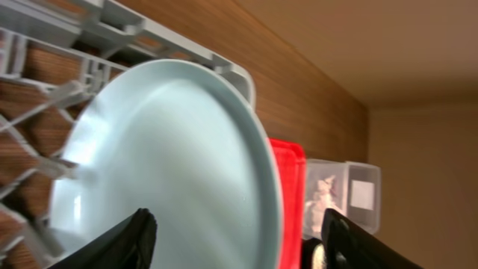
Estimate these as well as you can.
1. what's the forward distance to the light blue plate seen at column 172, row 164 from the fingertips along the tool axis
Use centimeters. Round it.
The light blue plate seen at column 172, row 164 is 6 centimeters ahead.
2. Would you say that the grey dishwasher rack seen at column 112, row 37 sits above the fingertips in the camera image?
Yes.
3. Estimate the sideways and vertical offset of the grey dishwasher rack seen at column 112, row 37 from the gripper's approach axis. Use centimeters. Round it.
To line the gripper up with the grey dishwasher rack seen at column 112, row 37 in its own frame, it should move 10 centimeters left and 6 centimeters up.
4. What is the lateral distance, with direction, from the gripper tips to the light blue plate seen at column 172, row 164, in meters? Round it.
Maybe 0.04 meters left.
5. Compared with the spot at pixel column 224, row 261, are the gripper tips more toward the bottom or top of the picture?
The gripper tips are nearer the top of the picture than the spot at pixel column 224, row 261.
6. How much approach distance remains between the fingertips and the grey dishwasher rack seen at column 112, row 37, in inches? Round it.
About 5 inches.
